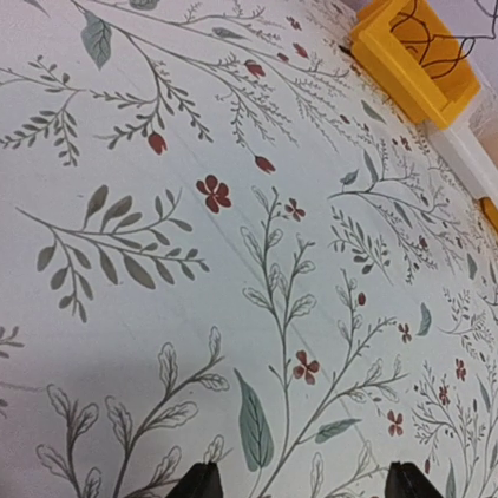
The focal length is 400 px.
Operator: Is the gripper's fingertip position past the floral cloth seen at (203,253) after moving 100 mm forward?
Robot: Yes
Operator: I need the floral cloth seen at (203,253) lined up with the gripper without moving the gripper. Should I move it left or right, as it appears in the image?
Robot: right
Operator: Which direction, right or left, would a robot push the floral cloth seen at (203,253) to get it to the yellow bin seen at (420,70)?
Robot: right
